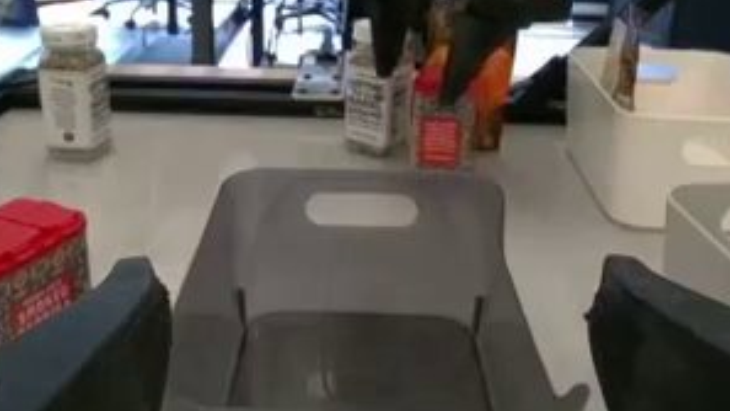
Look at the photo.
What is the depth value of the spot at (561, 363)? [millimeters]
451 mm

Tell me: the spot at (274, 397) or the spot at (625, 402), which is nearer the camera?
the spot at (625, 402)

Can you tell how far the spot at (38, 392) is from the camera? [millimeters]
68 mm

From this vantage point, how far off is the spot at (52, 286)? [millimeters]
366 mm

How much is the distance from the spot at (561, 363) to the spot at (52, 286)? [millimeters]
272 mm

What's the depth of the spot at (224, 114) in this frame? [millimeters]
805 mm

